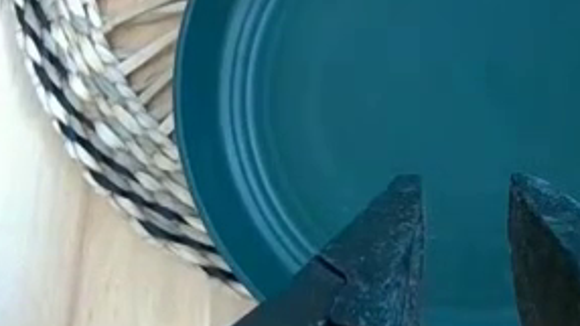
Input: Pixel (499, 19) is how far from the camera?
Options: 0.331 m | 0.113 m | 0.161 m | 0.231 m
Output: 0.231 m
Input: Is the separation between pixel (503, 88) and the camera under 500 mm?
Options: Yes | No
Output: Yes
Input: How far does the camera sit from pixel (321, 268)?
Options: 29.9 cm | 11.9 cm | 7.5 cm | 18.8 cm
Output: 7.5 cm
